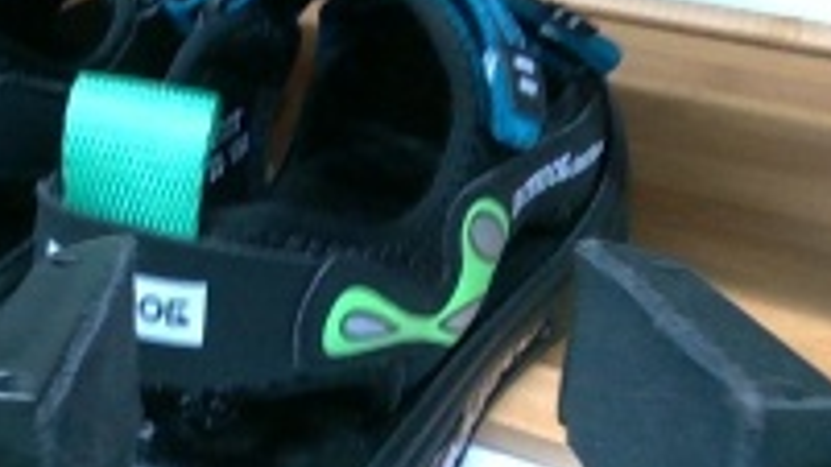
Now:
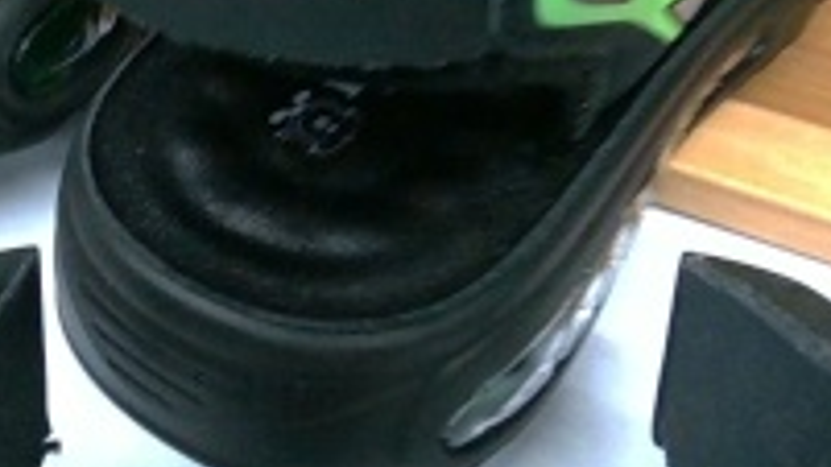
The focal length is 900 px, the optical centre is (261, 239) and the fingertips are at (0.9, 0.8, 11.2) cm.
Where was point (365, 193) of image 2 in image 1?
[243, 455]
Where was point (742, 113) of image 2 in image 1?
[542, 375]
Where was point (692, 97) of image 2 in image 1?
[489, 372]
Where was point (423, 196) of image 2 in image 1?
[284, 455]
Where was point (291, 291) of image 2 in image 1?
out of view
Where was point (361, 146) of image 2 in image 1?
[242, 420]
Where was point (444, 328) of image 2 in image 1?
out of view
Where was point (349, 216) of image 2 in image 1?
out of view
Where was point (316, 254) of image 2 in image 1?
out of view
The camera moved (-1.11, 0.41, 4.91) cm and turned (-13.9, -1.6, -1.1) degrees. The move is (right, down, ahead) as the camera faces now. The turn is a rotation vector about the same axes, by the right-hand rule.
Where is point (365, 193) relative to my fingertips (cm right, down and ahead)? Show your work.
In image 1: (243, 455)
Lens distortion: small
With the camera's turn undone = (243, 455) rotated by (13.9, 1.6, 1.1) degrees = (266, 232)
Shift in x = 266 - 365 = -99 px
Pixels from centre = 266 - 261 = 5 px
Depth = (focal length · move right - pixels from centre · move ahead) / shift = (900 · (-1.11) - 5 · 4.91) / (-99) = (-999 - 24.55) / (-99) = -1023.55 / (-99) = 10.3 cm
Right of the camera = (x - centre x) · depth / focal length = (365 - 261) · 10.3 / 900 = 1.2 cm
Down from the camera = (y - centre y) · depth / focal length = (193 - 239) · 10.3 / 900 = -0.5 cm
Offset = (right, down, depth) - fingertips = (1.2, -0.5, 10.3) - (0.9, 0.8, 11.2) = (0.3, -1.3, -0.9) cm
Would closing now pinch that exact spot? maybe
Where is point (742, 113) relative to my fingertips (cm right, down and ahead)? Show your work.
In image 1: (542, 375)
Lens distortion: small
With the camera's turn undone = (542, 375) rotated by (13.9, 1.6, 1.1) degrees = (567, 161)
Shift in x = 567 - 742 = -175 px
Pixels from centre = 567 - 261 = 306 px
Depth = (focal length · move right - pixels from centre · move ahead) / shift = (900 · (-1.11) - 306 · 4.91) / (-175) = (-999 - 1502.46) / (-175) = -2501.46 / (-175) = 14.3 cm
Right of the camera = (x - centre x) · depth / focal length = (742 - 261) · 14.3 / 900 = 7.6 cm
Down from the camera = (y - centre y) · depth / focal length = (113 - 239) · 14.3 / 900 = -2.0 cm
Offset = (right, down, depth) - fingertips = (7.6, -2.0, 14.3) - (0.9, 0.8, 11.2) = (6.7, -2.8, 3.1) cm
Would closing now pinch that exact spot? no
